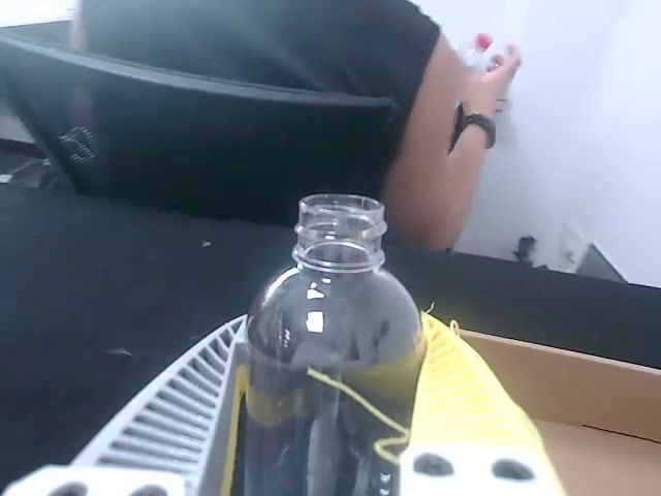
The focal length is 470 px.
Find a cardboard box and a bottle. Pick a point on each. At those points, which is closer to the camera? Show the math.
Cardboard box: pixel (593, 407), depth: about 28.7 cm
Bottle: pixel (336, 315), depth: about 10.1 cm
Depths: 10.1 < 28.7
Answer: bottle
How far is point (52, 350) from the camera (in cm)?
31.9
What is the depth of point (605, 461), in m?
0.268
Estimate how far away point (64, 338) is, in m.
0.330
